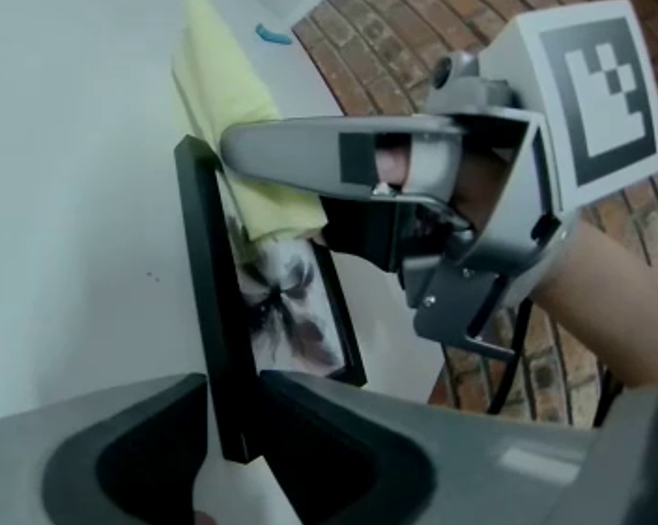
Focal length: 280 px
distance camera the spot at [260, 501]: 10.4 centimeters
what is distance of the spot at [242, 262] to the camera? 13.2 centimeters
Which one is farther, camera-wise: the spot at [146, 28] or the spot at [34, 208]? the spot at [146, 28]
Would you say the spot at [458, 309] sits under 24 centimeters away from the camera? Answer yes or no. yes
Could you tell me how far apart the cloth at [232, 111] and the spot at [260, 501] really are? 18.3 centimeters
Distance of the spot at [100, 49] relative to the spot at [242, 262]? 15.0 centimeters
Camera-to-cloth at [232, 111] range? 12.0 centimeters
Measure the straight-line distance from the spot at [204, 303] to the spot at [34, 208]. 7.5 centimeters
